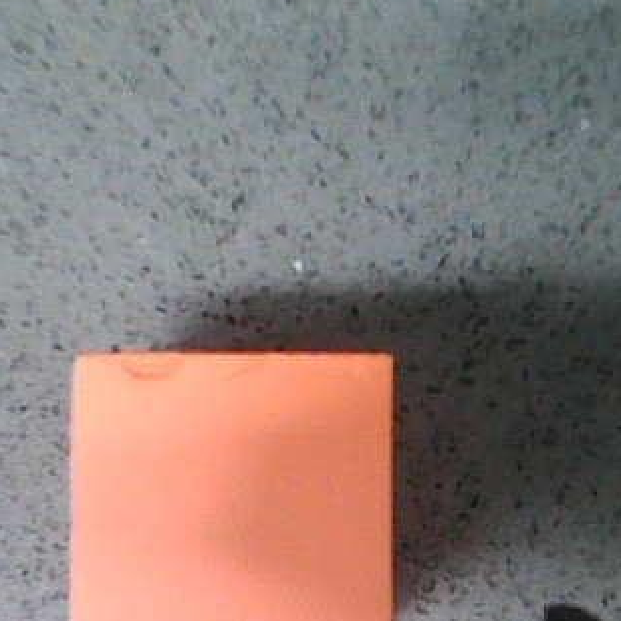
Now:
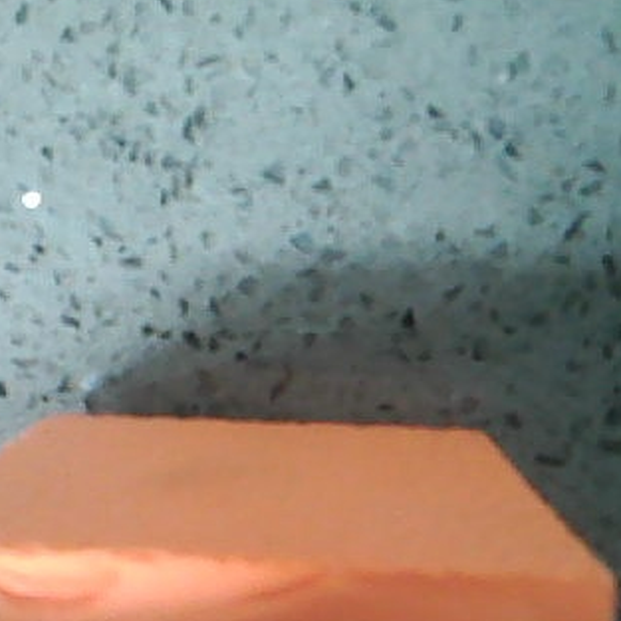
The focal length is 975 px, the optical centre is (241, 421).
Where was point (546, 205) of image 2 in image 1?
[428, 249]
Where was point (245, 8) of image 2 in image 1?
[268, 144]
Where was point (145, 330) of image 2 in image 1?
[204, 314]
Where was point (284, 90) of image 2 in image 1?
[288, 186]
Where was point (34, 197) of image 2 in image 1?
[145, 240]
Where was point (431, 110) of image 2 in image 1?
[367, 198]
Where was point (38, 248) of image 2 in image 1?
[145, 268]
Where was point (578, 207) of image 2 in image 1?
[444, 250]
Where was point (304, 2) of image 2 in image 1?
[300, 142]
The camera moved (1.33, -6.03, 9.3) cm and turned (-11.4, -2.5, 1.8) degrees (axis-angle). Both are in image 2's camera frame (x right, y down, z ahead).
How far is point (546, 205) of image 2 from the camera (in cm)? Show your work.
Match in image 1: (428, 249)
Lens distortion: small
With the camera's turn undone = (428, 249) rotated by (11.4, 2.5, -1.8) degrees = (476, 29)
Shift in y = 29 - 205 = -176 px
Pixels from centre = 29 - 421 = -392 px
Depth = (focal length × move down - pixels from centre × move ahead) / shift = (975 × (-6.03) - (-392) × 9.3) / (-176) = (-5879.25 - (-3645.6)) / (-176) = -2233.65 / (-176) = 12.7 cm
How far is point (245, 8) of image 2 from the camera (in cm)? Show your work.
Match in image 1: (268, 144)
Lens distortion: small
With the camera's turn undone = (268, 144) rotated by (11.4, 2.5, -1.8) degrees = (302, -84)
Shift in y = -84 - 8 = -92 px
Pixels from centre = -84 - 421 = -505 px
Depth = (focal length × move down - pixels from centre × move ahead) / shift = (975 × (-6.03) - (-505) × 9.3) / (-92) = (-5879.25 - (-4696.5)) / (-92) = -1182.75 / (-92) = 12.9 cm
